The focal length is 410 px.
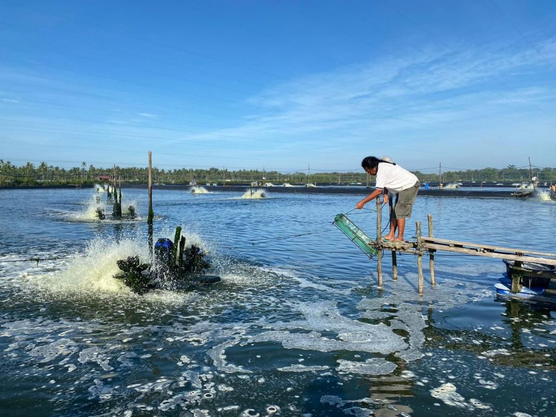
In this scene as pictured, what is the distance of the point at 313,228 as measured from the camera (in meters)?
21.9

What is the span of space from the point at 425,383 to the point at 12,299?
8.49 meters

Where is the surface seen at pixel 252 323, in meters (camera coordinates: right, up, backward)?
(-0.47, -2.15, -7.70)

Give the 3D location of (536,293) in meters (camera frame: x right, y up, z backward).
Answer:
(5.50, -1.81, -8.76)

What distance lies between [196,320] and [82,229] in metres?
15.7

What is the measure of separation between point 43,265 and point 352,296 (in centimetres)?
896

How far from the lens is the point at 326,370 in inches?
229

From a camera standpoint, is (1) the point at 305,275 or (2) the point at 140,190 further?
(2) the point at 140,190

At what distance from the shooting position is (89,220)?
83.8ft

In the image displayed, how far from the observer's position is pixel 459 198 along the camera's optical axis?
4775 cm

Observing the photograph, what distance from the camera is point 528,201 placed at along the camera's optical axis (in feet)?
138

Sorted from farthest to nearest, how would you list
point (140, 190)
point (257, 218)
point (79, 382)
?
point (140, 190) > point (257, 218) > point (79, 382)

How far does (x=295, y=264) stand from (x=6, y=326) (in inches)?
310

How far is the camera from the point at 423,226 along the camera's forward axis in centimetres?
2428

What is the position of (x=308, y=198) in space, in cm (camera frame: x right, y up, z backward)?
(372, 124, -5075)

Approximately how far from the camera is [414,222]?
25516 mm

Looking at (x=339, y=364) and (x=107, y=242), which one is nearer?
(x=339, y=364)

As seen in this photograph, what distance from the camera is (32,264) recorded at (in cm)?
1218

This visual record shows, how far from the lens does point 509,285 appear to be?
941 cm

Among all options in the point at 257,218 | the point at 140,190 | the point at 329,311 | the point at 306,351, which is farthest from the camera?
the point at 140,190

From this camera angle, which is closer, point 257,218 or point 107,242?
point 107,242

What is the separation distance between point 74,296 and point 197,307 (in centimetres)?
293

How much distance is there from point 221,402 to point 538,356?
16.0 feet
